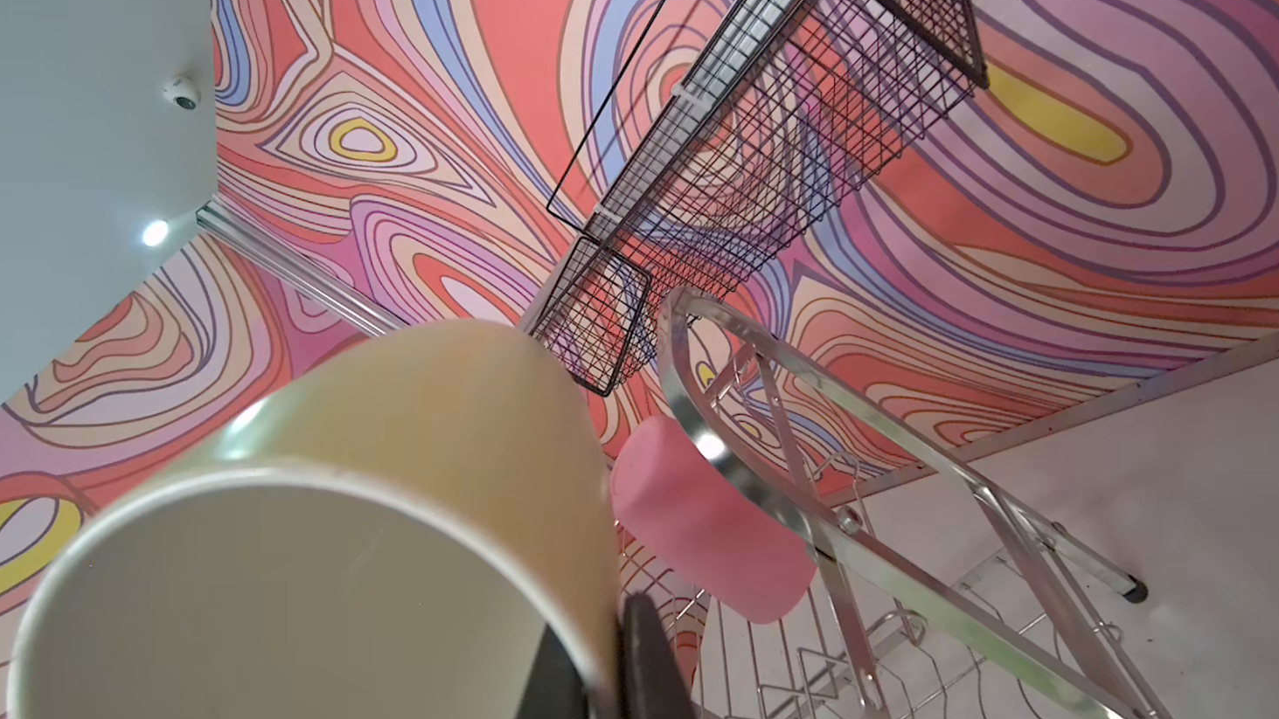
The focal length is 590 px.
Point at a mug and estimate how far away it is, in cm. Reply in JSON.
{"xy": [438, 456], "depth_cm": 7.8}
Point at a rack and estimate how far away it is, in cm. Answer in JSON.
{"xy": [840, 56], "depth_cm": 45.0}
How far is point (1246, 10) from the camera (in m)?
0.346
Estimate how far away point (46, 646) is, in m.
0.079
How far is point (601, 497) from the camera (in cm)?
10.1
